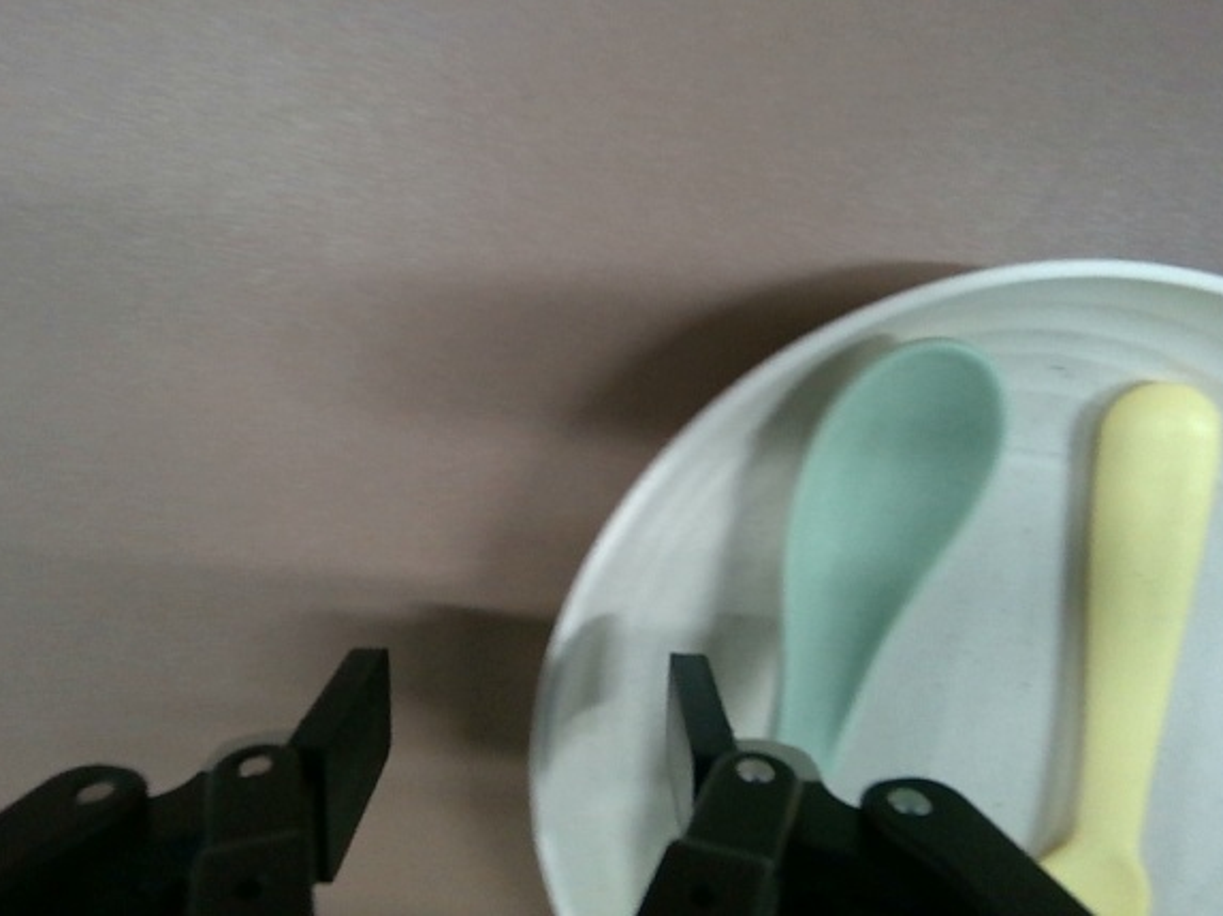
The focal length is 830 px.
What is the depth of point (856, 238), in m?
0.168
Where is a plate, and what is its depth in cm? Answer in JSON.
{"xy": [1002, 744], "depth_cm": 19.0}
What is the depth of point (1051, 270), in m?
0.159
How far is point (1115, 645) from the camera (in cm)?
18.2
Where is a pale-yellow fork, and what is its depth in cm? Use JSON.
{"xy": [1140, 596], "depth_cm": 17.9}
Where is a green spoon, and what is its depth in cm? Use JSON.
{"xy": [884, 522], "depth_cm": 17.2}
